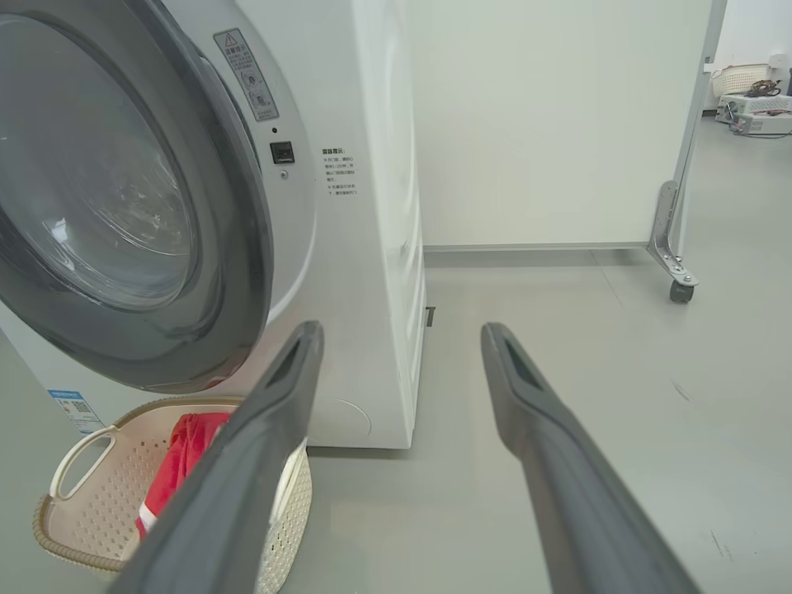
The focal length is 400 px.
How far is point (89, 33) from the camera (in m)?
0.28
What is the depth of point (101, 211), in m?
0.49
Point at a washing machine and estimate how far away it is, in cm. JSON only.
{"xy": [95, 221], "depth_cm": 50.0}
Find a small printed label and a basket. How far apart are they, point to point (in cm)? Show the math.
Small printed label: pixel (69, 398), depth ≈ 65.1 cm
Basket: pixel (84, 526), depth ≈ 48.7 cm
Difference across the image ≈ 19.6 cm
Depth difference = 65.1 - 48.7 = 16.4 cm
Straight-line distance = √(difference across the image² + depth difference²) = √(19.6² + 16.4²) = 25.6 cm
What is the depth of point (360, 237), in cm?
42.7
